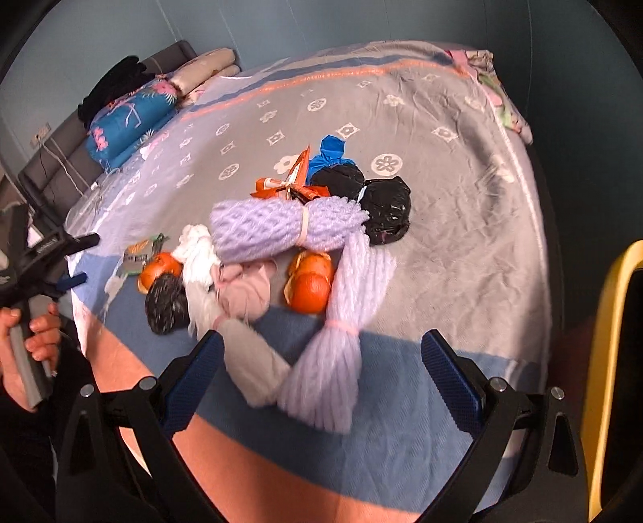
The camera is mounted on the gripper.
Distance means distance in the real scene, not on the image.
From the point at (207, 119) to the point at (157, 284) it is 70.8 cm.
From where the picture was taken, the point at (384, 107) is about 37.7 cm away.
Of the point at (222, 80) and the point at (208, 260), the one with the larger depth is the point at (222, 80).
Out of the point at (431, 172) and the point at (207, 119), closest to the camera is the point at (431, 172).
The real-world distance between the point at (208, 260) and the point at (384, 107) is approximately 38.8 cm.
